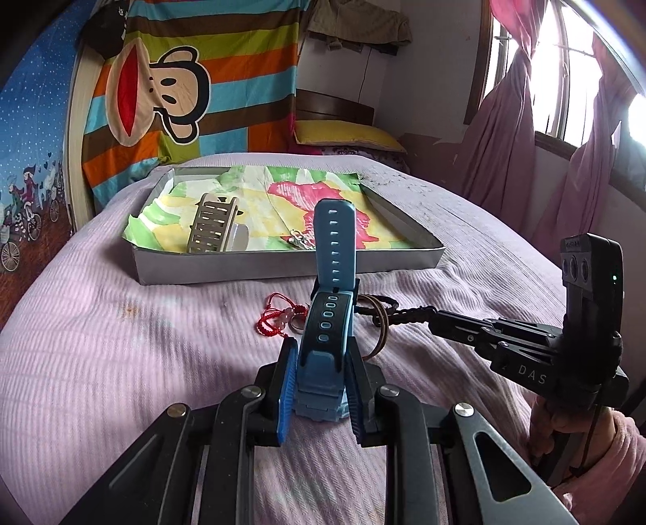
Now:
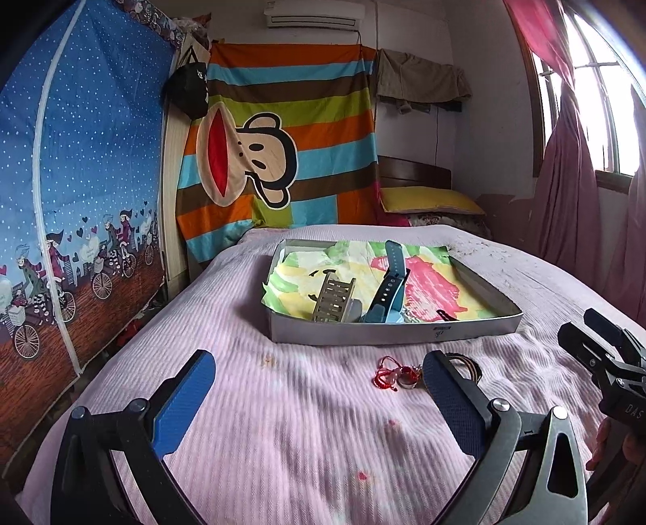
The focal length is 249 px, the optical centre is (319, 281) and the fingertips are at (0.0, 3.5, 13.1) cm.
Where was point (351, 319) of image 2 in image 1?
[233, 249]
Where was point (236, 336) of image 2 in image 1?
[100, 284]
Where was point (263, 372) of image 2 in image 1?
[123, 326]
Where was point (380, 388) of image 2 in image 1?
[265, 336]
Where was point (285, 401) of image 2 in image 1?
[145, 362]
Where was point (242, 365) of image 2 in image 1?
[101, 320]
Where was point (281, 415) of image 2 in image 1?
[139, 381]
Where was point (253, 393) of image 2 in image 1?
[109, 355]
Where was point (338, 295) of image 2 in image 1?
[218, 219]
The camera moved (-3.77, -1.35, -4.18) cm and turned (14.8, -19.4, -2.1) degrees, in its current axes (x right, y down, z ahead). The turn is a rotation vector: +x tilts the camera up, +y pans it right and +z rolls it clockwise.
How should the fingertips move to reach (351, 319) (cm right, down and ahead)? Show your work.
Match in image 1: (233, 249)
Lens distortion: too large to triangulate
Depth by eye: about 27.1 cm
Right of the camera = (x - centre x) * depth / focal length = (351 - 319) * 27.1 / 249 = 3.5 cm
Down from the camera = (y - centre y) * depth / focal length = (319 - 281) * 27.1 / 249 = 4.1 cm
Offset = (right, down, depth) - fingertips = (3.5, 4.1, 27.1) - (0.0, 3.5, 13.1) = (3.5, 0.6, 14.0) cm
Between the fingers? no
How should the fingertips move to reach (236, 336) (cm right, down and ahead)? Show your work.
Match in image 1: (100, 284)
Lens distortion: too large to triangulate
Depth by eye: about 22.4 cm
Right of the camera: about -7.9 cm
Down from the camera: about 5.2 cm
Offset = (right, down, depth) - fingertips = (-7.9, 5.2, 22.4) - (0.0, 3.5, 13.1) = (-7.9, 1.7, 9.3) cm
Between the fingers? no
